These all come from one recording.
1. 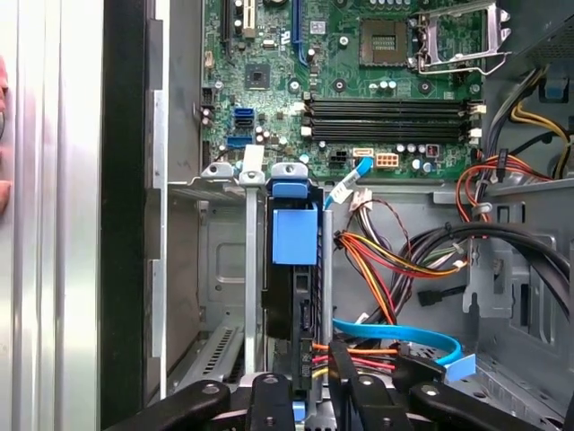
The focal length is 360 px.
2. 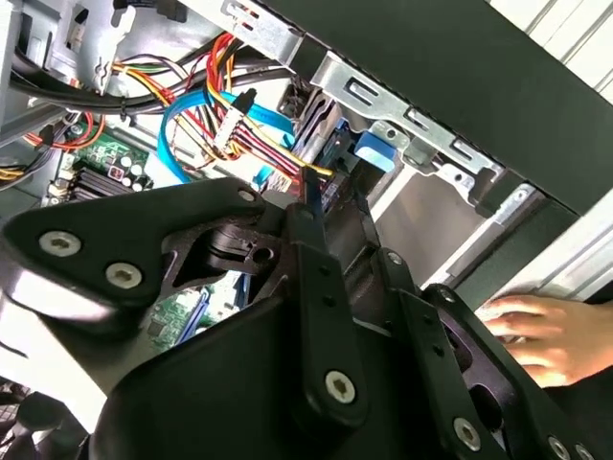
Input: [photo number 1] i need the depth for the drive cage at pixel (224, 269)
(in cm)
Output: The drive cage at pixel (224, 269) has a depth from the camera of 32.2 centimetres.
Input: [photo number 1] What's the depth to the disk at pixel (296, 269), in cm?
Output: In camera coordinates, the disk at pixel (296, 269) has a depth of 17.2 centimetres.
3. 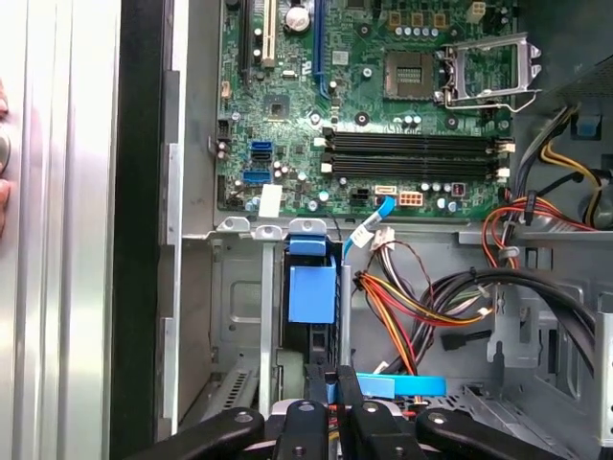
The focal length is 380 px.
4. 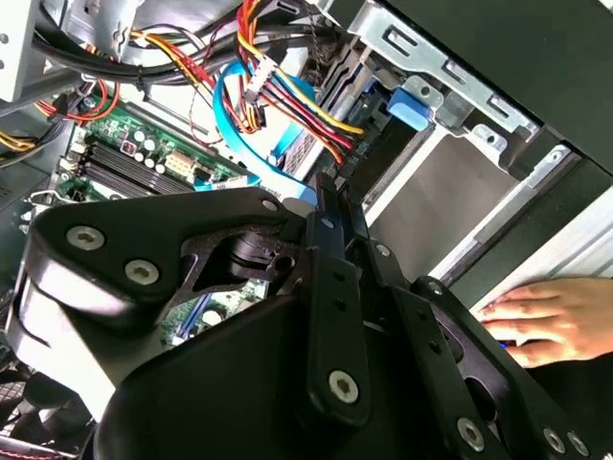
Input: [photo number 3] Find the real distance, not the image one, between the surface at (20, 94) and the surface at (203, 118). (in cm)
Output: The segment joining the surface at (20, 94) and the surface at (203, 118) has a length of 18.9 centimetres.
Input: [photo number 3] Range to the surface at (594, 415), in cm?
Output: The distance from the camera to the surface at (594, 415) is 17.2 centimetres.
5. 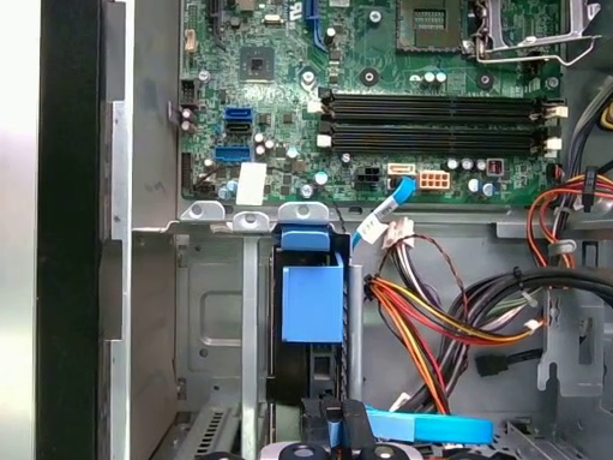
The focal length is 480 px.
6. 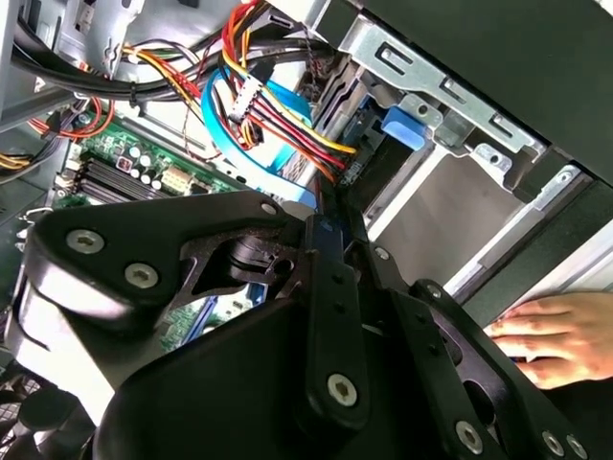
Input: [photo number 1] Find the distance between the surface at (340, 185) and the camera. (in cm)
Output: The surface at (340, 185) is at a depth of 25.8 centimetres.
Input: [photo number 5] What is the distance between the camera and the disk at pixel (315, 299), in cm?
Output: The disk at pixel (315, 299) sits 16.1 centimetres from the camera.
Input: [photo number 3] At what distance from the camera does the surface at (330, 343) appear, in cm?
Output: Looking through the camera, the surface at (330, 343) is about 18.0 centimetres away.
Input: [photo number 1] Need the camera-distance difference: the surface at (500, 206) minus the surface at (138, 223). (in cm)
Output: With the surface at (138, 223) set to zero depth, the surface at (500, 206) sits at 12.2 centimetres.
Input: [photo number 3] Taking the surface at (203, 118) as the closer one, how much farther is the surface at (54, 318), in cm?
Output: The surface at (54, 318) is more remote from the camera than the surface at (203, 118) by 5.3 centimetres.
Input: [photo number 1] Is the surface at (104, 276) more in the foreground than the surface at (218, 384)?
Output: no
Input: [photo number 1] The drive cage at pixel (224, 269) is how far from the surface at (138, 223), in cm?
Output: The 3D distance between the surface at (138, 223) and the drive cage at pixel (224, 269) comes to 17.5 centimetres.
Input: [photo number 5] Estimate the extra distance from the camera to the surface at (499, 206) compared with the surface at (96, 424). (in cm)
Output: Subtracting the depth of the surface at (96, 424) from that of the surface at (499, 206) gives 16.4 centimetres.
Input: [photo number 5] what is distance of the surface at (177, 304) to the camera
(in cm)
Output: The distance from the camera to the surface at (177, 304) is 31.2 centimetres.
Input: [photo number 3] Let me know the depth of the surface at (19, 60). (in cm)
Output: The distance from the camera to the surface at (19, 60) is 33.3 centimetres.
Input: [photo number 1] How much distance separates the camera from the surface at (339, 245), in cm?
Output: Along the camera's viewing axis, the surface at (339, 245) is 29.4 centimetres out.
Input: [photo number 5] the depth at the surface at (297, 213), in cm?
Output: The surface at (297, 213) lies at roughly 16.1 centimetres from the camera.
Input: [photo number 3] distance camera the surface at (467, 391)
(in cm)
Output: The surface at (467, 391) has a depth from the camera of 31.0 centimetres.
